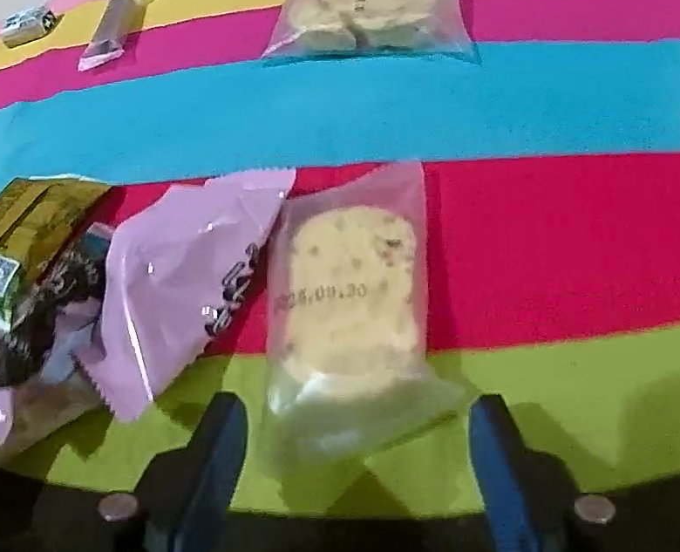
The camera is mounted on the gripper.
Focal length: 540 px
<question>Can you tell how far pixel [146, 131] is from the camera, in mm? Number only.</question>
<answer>201</answer>
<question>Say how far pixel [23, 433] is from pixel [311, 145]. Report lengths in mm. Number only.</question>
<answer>132</answer>
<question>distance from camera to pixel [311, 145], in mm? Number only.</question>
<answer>185</answer>
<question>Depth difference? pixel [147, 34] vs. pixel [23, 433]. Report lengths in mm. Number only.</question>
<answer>109</answer>
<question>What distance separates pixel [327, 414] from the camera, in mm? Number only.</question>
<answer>122</answer>
